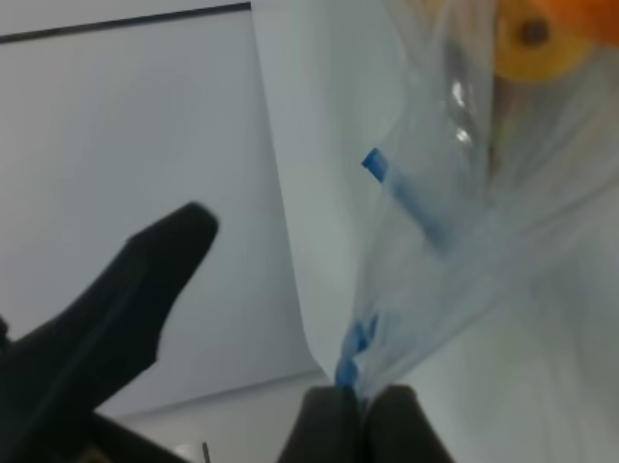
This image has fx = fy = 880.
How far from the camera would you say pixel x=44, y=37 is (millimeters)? 725 millimeters.
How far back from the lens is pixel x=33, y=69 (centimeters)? 73.0 centimeters.
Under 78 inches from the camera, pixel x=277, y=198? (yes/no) Yes.
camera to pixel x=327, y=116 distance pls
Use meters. 0.576 meters.
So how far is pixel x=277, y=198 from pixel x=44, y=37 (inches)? 9.4 inches.
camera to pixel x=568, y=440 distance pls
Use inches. 13.1 inches.
